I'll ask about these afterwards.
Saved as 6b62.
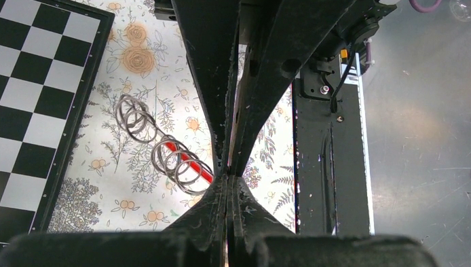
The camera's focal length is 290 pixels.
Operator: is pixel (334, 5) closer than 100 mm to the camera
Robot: yes
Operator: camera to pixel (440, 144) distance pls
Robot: 522 mm
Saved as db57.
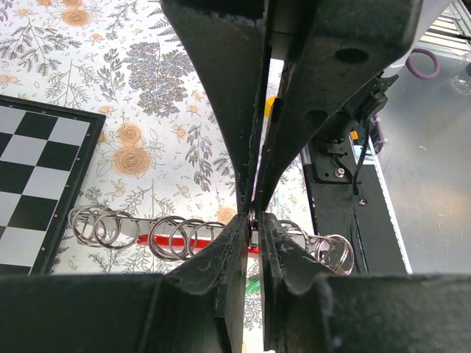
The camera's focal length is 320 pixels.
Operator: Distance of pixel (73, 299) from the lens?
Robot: 33 mm
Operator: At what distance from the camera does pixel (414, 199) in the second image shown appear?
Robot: 468 mm
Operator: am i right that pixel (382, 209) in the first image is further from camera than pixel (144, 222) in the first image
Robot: yes
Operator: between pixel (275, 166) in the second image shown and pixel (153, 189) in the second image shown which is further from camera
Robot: pixel (153, 189) in the second image shown
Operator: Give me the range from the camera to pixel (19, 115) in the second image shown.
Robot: 389 mm
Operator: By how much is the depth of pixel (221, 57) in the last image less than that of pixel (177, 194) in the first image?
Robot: 297 mm
